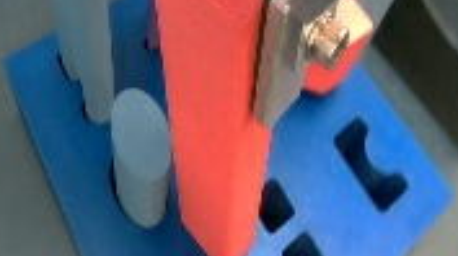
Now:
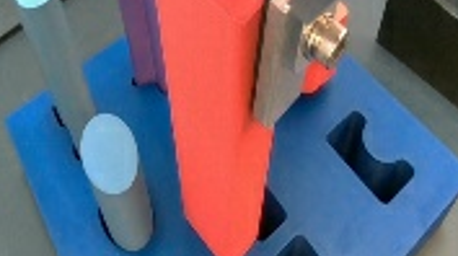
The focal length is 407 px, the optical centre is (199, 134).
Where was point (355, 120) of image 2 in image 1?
[358, 126]
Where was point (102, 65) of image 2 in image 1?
[110, 19]
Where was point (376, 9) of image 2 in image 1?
[372, 8]
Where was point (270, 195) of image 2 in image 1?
[278, 187]
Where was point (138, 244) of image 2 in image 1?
[152, 222]
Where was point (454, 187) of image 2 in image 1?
[439, 205]
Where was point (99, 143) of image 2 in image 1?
[130, 121]
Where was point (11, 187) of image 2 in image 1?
out of view
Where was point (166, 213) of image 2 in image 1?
hidden
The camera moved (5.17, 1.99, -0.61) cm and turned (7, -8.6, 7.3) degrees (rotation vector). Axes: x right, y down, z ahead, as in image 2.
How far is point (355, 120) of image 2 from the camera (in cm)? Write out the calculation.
Match in image 1: (358, 126)
Lens distortion: small
Without the rotation = (358, 126) rotated by (-7, 8.6, -7.3) degrees = (434, 151)
Shift in x = 434 - 355 = 79 px
Pixels from centre = 434 - 199 = 235 px
Depth = (focal length * move right - pixels from centre * move ahead) / shift = (407 * 5.17 - 235 * (-0.61)) / 79 = (2104.19 - (-143.35)) / 79 = 2247.54 / 79 = 28.4 cm
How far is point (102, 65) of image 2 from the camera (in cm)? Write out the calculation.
Match in image 1: (110, 19)
Lens distortion: small, but non-square pixels can throw off triangulation
Depth ~ 32.1 cm
